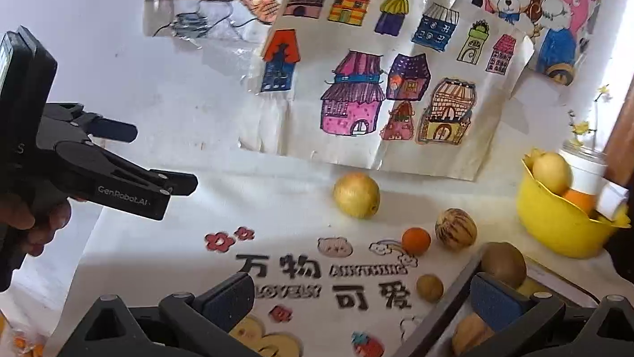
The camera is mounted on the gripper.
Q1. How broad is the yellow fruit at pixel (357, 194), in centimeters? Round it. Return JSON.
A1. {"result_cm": 6}

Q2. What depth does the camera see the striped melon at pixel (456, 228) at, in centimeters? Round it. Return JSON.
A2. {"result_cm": 38}

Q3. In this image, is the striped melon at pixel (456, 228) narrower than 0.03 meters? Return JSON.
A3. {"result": false}

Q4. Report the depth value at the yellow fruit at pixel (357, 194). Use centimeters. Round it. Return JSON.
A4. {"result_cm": 39}

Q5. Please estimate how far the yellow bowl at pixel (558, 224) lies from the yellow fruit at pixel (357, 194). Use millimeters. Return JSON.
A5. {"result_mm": 288}

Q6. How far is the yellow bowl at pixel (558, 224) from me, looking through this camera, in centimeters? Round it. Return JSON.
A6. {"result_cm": 41}

